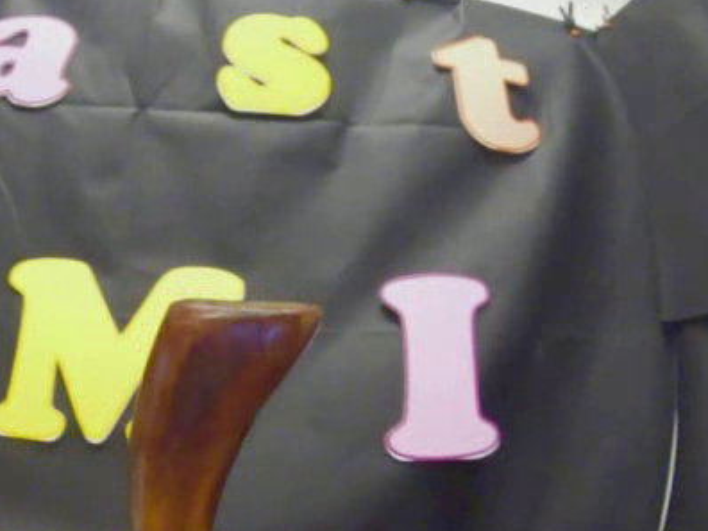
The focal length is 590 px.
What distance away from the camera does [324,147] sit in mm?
952

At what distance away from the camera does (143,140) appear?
0.878m

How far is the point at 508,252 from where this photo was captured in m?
0.924

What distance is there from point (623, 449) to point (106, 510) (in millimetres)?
816

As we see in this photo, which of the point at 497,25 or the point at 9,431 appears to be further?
the point at 497,25

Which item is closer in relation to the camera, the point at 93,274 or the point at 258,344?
the point at 258,344

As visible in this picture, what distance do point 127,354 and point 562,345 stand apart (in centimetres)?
68.3

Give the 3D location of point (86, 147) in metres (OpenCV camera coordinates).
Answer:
(-0.419, -0.228, 0.839)

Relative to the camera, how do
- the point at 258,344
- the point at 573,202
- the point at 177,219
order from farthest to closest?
the point at 573,202 > the point at 177,219 > the point at 258,344

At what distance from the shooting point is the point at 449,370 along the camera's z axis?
83.7 cm

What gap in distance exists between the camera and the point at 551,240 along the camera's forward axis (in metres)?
0.946

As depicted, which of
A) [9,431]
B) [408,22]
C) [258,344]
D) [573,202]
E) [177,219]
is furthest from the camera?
[408,22]

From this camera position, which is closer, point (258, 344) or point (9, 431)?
point (258, 344)

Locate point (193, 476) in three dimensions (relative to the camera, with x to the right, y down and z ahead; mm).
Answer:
(-29, 46, 100)

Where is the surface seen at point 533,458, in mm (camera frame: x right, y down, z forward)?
(299, 321, 821)

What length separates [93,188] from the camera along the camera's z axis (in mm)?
824

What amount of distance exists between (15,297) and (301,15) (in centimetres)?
81.5

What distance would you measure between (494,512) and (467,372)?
0.803 feet

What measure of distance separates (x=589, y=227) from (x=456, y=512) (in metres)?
0.587

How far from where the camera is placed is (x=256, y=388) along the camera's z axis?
0.335 ft

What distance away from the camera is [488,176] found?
0.987 meters

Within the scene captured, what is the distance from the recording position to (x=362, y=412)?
2.604 feet

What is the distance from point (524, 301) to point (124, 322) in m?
0.623
